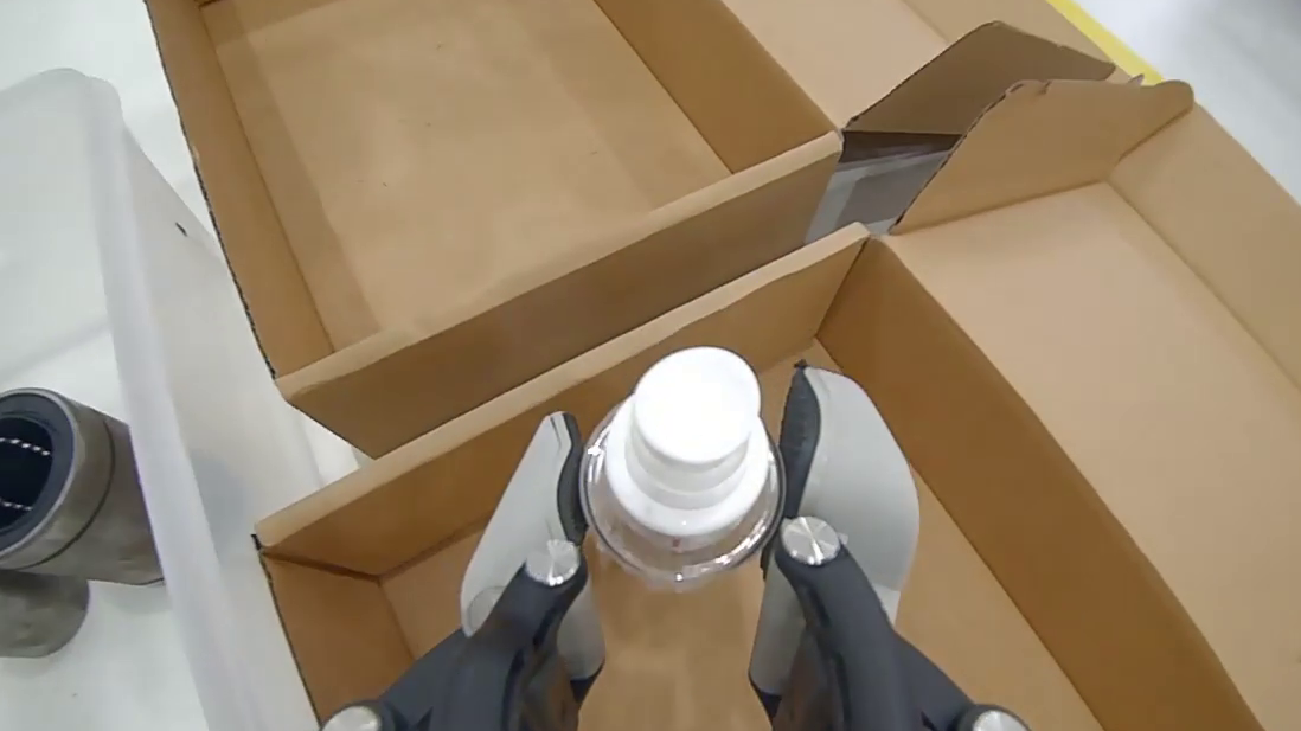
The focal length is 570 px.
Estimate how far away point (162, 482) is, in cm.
12.1
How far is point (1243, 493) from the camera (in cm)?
19.6
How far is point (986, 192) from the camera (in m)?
0.209
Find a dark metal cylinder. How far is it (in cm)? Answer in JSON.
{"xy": [85, 519], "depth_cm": 15.0}
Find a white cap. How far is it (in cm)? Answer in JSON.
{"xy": [691, 454], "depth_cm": 8.8}
